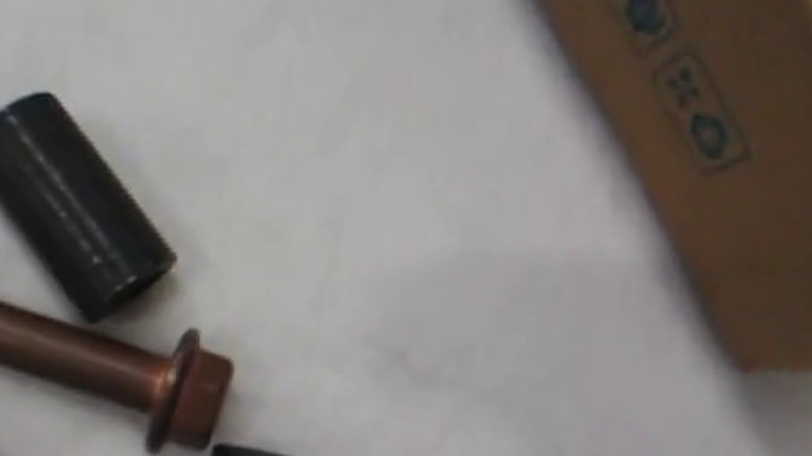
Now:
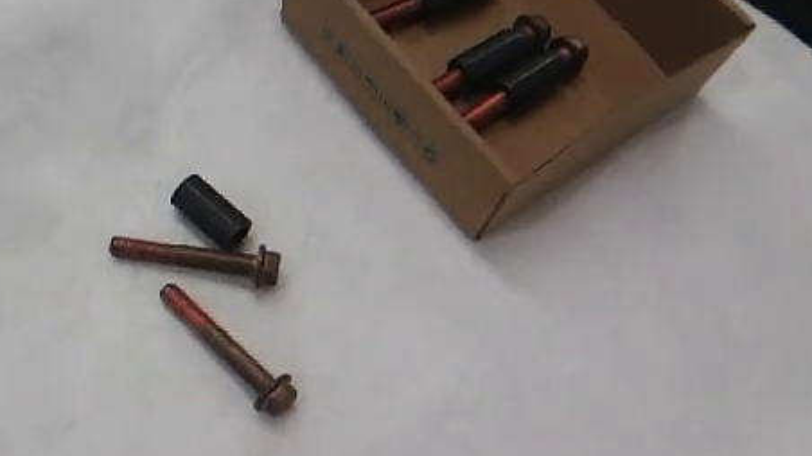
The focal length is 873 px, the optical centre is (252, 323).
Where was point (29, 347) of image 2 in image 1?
out of view
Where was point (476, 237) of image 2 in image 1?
[747, 364]
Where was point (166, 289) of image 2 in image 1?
out of view
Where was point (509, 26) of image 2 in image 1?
out of view
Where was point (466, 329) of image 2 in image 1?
out of view
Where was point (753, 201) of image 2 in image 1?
out of view
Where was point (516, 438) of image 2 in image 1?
out of view
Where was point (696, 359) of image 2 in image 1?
out of view
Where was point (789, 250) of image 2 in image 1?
out of view
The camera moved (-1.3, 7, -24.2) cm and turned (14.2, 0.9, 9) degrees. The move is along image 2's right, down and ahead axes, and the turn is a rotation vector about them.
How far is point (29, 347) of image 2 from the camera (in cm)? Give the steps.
Match in image 1: out of view, so can't triangulate
Estimated depth ≈ 36.2 cm
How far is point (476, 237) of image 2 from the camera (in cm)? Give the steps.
Match in image 1: (747, 364)
Lens distortion: small
Without the rotation = (747, 364) rotated by (-14.2, -0.9, -9) degrees = (762, 505)
Shift in x = 762 - 476 = 286 px
Pixels from centre = 762 - 252 = 510 px
Depth = (focal length · move right - pixels from centre · move ahead) / shift = (873 · (-1.3) - 510 · (-24.2)) / 286 = (-1134.9 - (-12342)) / 286 = 11207.1 / 286 = 39.2 cm
